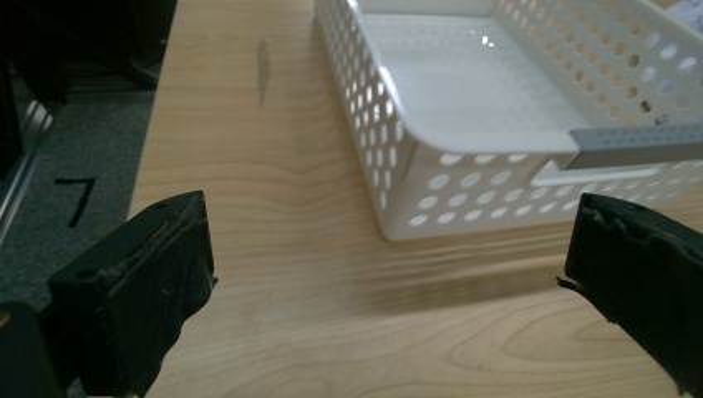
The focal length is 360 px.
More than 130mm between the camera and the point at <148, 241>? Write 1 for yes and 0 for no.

0

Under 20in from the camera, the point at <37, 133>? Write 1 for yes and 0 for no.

0

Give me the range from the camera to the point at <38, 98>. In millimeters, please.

1032

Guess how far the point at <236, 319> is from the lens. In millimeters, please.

157

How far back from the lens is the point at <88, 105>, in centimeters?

108.3

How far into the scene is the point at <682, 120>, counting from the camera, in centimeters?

21.9

